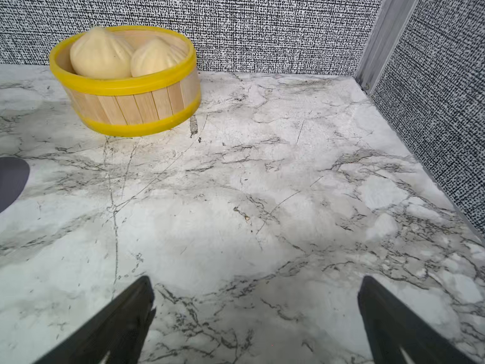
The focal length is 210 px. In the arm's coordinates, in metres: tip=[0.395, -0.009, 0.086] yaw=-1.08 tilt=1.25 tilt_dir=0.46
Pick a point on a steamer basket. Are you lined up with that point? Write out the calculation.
Steamer basket: pixel (131, 107)
Where the gripper would land if lowered straight down: (251, 327)
Offset right in the picture ≈ -0.142 m
Offset up in the picture ≈ 0.181 m
Picture right, in the arm's axes = (cos(yaw), sin(yaw)) = (cos(-1.08), sin(-1.08)) = (0.471, -0.882)
Picture up, in the arm's axes = (-sin(yaw), cos(yaw)) = (0.882, 0.471)
Move = offset right × picture right + offset up × picture up = -0.142 × (0.471, -0.882) + 0.181 × (0.882, 0.471) = (0.093, 0.210) m
Goal = tip + move = (0.395, -0.009) + (0.093, 0.210) = (0.488, 0.201) m
Length of the move = √(0.093² + 0.210²) = 0.230 m
Lined up (within 0.02 m)? 0.230 ≥ 0.02, so no
